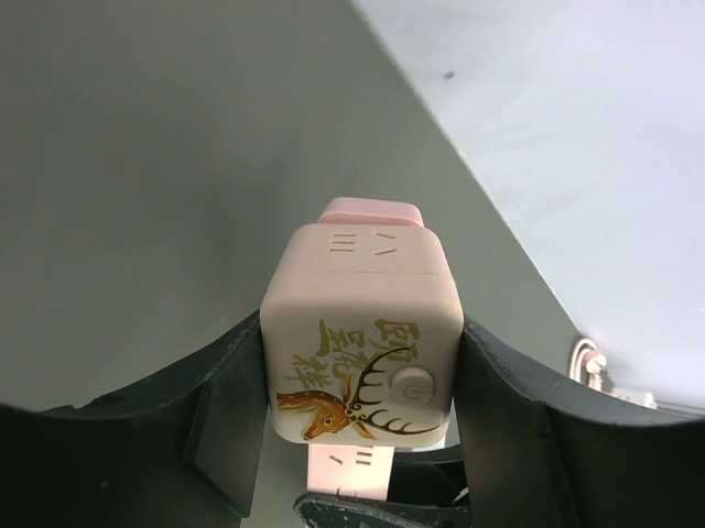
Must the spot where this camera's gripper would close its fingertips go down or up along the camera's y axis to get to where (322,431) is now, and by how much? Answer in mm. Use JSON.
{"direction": "down", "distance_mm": 32}

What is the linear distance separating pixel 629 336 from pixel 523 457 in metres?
0.707

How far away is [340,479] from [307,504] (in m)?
0.025

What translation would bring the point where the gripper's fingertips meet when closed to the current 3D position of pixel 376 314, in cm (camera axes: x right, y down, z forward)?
(0.4, -0.6, -3.3)

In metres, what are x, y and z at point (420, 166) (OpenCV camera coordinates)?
(0.058, -0.092, 0.401)

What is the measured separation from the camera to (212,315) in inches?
10.03

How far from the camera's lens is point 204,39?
0.253 m

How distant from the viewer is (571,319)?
2.229 ft

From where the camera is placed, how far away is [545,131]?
384mm

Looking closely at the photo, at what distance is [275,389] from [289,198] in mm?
190

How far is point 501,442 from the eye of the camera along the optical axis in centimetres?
9.0

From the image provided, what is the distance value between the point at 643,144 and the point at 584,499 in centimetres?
38.6

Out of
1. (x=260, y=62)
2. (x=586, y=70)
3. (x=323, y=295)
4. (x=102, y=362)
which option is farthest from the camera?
(x=586, y=70)

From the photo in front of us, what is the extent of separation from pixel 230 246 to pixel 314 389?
0.526ft

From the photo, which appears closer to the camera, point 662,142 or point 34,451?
point 34,451

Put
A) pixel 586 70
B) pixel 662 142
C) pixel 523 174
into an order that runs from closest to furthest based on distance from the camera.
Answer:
pixel 586 70
pixel 662 142
pixel 523 174

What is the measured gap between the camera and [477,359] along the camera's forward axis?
0.107m

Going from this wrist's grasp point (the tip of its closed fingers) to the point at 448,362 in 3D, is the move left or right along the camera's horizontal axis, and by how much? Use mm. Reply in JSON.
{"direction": "right", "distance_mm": 24}

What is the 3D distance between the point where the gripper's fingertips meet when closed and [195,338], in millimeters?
138

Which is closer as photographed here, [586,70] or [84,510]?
[84,510]

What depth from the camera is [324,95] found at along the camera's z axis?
318 mm

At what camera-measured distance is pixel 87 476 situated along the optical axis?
5.3 centimetres

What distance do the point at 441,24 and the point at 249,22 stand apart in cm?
14.9

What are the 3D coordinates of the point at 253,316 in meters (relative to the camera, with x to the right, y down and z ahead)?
(-0.033, 0.017, 0.138)

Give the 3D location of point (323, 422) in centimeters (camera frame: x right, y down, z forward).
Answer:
(-1.1, 4.8, 13.1)

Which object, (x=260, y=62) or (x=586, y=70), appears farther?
(x=586, y=70)

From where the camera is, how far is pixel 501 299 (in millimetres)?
513
